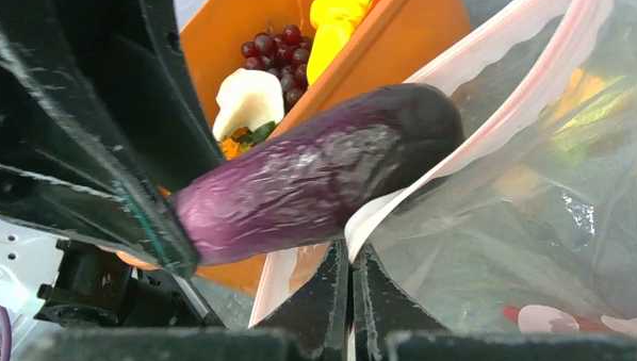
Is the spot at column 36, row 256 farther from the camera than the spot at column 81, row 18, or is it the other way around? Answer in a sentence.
The spot at column 36, row 256 sits farther back.
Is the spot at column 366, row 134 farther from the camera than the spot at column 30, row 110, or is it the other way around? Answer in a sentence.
The spot at column 30, row 110 sits farther back.
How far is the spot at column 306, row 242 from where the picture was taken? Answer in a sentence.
Its depth is about 15.7 centimetres.
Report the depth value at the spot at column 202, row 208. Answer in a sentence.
I'd estimate 16.2 centimetres.
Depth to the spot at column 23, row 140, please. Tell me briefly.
Looks like 17.1 centimetres.
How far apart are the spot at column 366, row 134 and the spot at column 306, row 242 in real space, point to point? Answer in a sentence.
The distance is about 4.3 centimetres.
